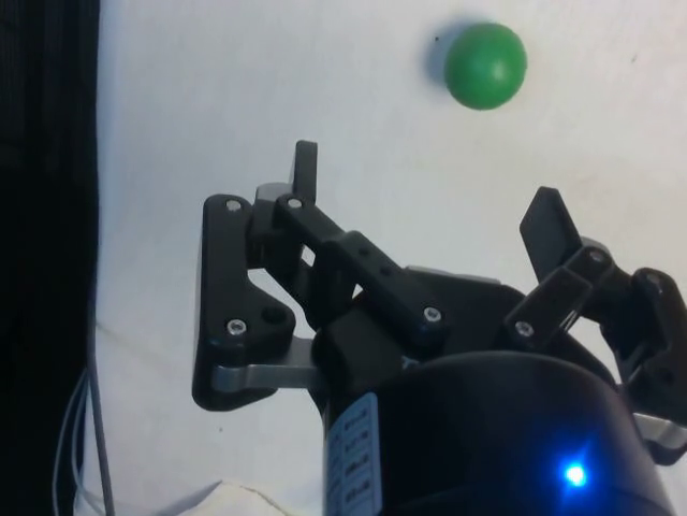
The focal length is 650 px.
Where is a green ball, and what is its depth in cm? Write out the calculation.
Pixel: (485, 65)
Endpoints: (457, 38), (513, 94)
Span in pixels = sqrt((513 - 457)^2 + (94 - 38)^2) = 79 px
True span: about 4.2 cm
Depth = focal length * true span / span in pixels = 650 * 4.2 / 79 = 34.6 cm
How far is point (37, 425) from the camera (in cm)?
61.0
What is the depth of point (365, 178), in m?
0.429
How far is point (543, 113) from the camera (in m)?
0.397
